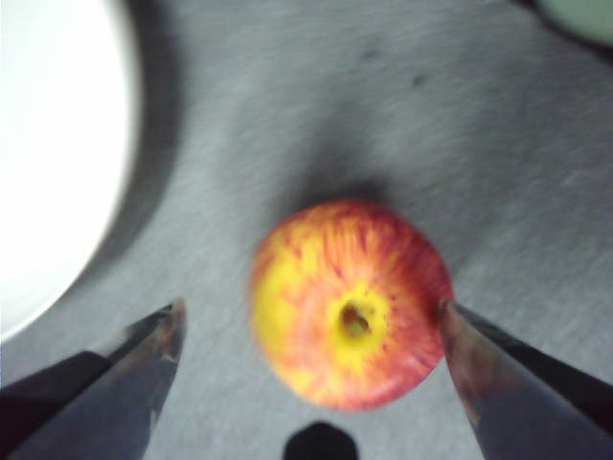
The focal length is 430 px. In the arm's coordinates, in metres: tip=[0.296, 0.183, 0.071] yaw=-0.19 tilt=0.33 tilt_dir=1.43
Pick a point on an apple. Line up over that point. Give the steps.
Apple: at (350, 285)
Spot straight below the gripper: (313, 312)
Offset right in the picture: about 0.011 m
Offset up in the picture: about 0.009 m
Picture right, in the arm's axes = (cos(yaw), sin(yaw)) = (cos(-0.19), sin(-0.19)) = (0.982, -0.189)
Picture up, in the arm's axes = (-sin(yaw), cos(yaw)) = (0.189, 0.982)
Move = offset right * picture right + offset up * picture up = 0.011 * (0.982, -0.189) + 0.009 * (0.189, 0.982) = (0.013, 0.007) m
Target = tip + move = (0.296, 0.183) + (0.013, 0.007) = (0.309, 0.190) m
Distance to move = sqrt(0.013^2 + 0.007^2) = 0.015 m
Lined up before moving (within 0.02 m)? 0.015 < 0.02, so yes
